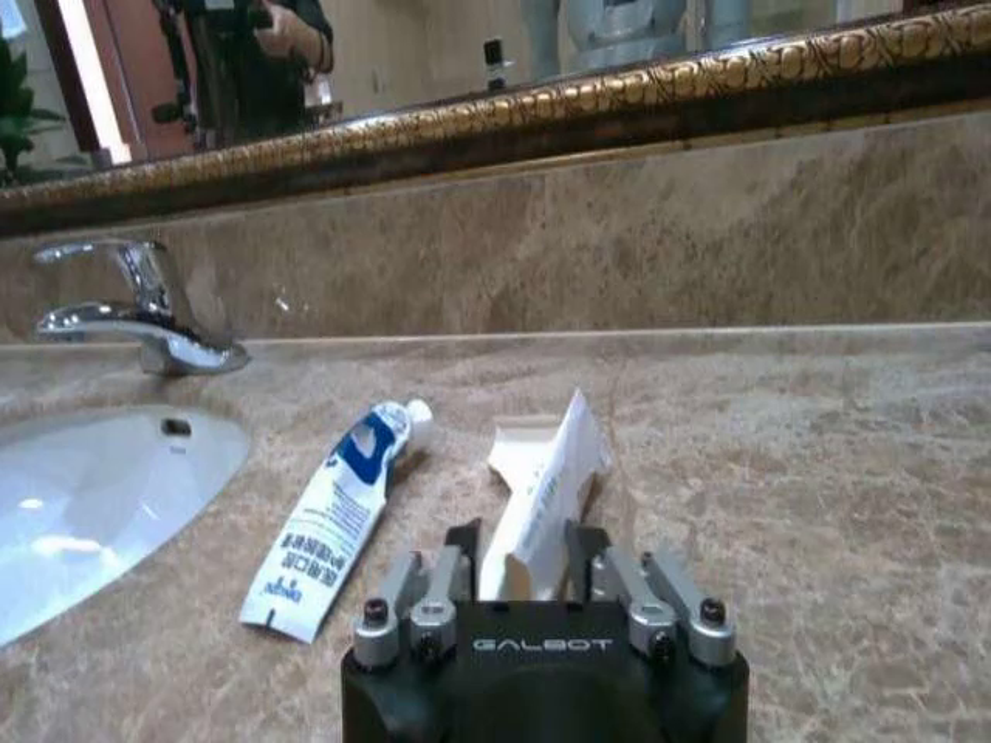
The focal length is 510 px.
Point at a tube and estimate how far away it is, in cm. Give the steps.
Position in the image: (333, 519)
Edges: (303, 494), (370, 535)
Size in the image = √((370 − 303)² + (535 − 494)²) = 79 px
Physical size ≈ 4.2 cm
Depth = focal length × physical size ÷ size in the image = 510 × 4.2 ÷ 79 = 27.1 cm
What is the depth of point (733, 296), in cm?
45.0
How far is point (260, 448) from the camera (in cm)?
40.8
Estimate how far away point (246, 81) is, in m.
1.42
